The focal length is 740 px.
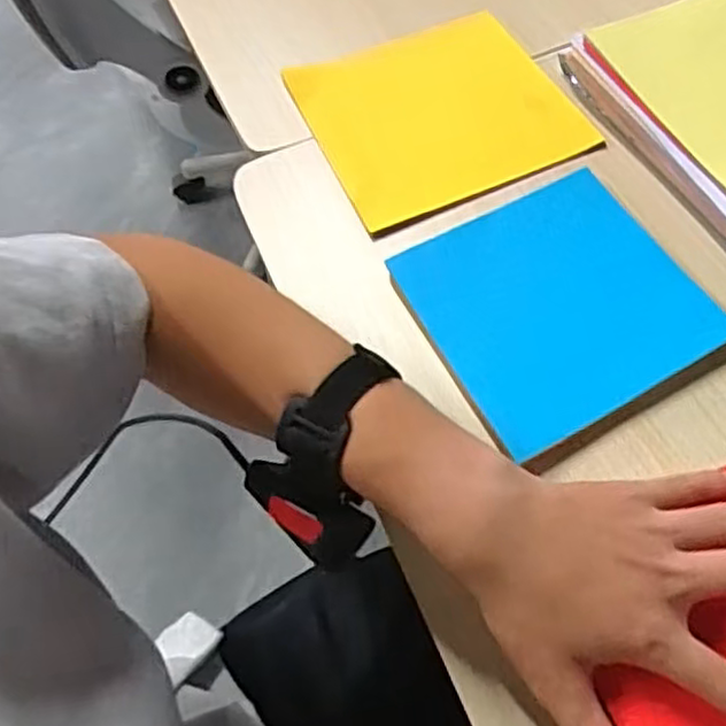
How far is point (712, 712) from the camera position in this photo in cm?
35.1

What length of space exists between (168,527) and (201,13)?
75.3cm

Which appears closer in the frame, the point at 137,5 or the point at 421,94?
the point at 421,94

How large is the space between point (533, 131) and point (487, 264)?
12.7 cm

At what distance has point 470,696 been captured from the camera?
1.246 feet

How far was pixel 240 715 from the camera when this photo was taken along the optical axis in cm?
54.3

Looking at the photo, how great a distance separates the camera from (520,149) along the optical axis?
1.759ft

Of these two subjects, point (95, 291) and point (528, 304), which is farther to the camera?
point (528, 304)

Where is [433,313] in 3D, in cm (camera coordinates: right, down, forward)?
(4.9, -3.5, 49.8)

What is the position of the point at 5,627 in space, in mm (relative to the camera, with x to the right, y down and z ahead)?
(-144, 106, 355)

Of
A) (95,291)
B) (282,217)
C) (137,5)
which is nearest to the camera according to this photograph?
(95,291)

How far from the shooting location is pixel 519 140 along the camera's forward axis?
0.54 meters

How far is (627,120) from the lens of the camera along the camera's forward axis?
526 mm

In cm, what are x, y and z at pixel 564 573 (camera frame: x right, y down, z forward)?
(9.3, 9.4, 34.1)

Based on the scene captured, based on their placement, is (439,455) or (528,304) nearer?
(439,455)

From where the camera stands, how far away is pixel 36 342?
0.34 m

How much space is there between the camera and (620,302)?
0.48 meters

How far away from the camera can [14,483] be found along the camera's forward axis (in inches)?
14.90

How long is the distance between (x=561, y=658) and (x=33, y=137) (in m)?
1.68

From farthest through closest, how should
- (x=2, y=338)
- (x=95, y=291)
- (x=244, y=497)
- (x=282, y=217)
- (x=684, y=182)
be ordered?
(x=244, y=497) > (x=282, y=217) > (x=684, y=182) > (x=95, y=291) > (x=2, y=338)

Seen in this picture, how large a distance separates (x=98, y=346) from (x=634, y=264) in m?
0.33

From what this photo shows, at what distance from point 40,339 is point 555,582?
24.9cm

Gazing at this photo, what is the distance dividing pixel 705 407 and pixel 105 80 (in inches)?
62.12
